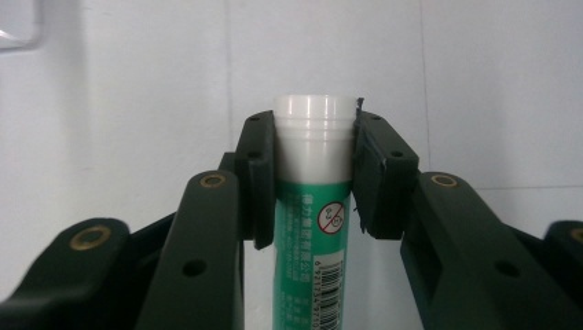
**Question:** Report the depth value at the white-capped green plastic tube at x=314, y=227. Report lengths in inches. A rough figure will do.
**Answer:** approximately 4 inches

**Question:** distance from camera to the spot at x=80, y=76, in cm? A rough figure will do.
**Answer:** approximately 16 centimetres

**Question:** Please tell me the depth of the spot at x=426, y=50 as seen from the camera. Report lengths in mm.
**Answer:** approximately 137 millimetres

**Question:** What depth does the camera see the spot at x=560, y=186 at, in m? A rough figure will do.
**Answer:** approximately 0.13 metres

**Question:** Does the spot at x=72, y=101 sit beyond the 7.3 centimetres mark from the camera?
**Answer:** yes

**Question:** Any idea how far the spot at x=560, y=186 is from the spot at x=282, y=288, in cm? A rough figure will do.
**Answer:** approximately 13 centimetres

